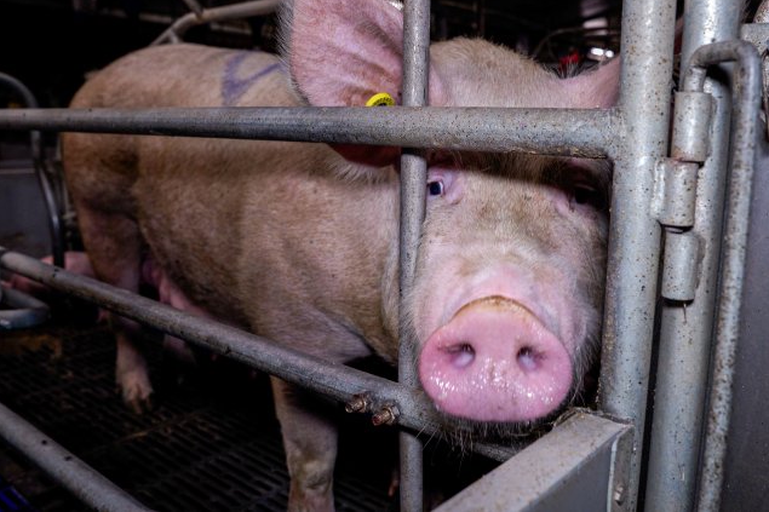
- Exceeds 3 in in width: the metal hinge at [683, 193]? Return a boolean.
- False
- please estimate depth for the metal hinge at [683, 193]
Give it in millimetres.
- 639 mm.
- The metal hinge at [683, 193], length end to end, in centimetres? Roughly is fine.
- 17 cm.
